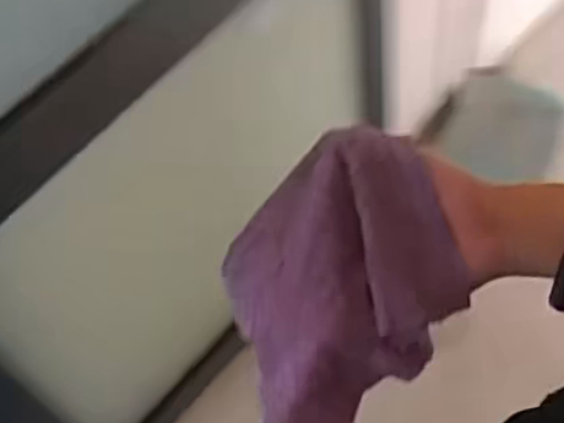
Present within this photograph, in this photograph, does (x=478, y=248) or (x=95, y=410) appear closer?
(x=478, y=248)

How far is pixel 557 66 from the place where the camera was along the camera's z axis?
6.009 feet

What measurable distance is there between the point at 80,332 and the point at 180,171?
30.7 centimetres

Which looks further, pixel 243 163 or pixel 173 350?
pixel 173 350

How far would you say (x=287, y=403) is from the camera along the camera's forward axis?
1.505ft

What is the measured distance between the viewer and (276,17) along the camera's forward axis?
1.084 meters

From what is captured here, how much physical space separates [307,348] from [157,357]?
96.0 centimetres

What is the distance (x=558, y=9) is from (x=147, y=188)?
1.049 metres

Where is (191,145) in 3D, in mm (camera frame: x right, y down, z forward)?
(-127, -92, 1199)

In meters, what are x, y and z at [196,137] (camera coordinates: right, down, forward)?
(-0.120, -0.102, 1.195)

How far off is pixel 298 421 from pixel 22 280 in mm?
852

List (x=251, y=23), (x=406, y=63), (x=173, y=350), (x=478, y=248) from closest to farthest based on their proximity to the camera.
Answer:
(x=478, y=248)
(x=251, y=23)
(x=173, y=350)
(x=406, y=63)

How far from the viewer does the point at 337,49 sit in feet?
3.932

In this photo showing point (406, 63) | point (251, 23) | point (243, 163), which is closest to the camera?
point (251, 23)

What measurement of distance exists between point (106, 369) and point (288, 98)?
0.528 meters

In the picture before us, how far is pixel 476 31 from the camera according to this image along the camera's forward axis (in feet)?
5.377

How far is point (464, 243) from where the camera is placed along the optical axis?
0.472 m

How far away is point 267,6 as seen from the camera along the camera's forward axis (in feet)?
3.485

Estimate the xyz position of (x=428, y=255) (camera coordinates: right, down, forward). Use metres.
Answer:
(0.086, 0.026, 0.470)

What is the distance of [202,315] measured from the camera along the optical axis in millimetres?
1403

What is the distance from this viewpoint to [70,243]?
4.030ft

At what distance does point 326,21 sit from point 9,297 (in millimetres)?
607

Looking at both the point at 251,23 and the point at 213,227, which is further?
the point at 213,227
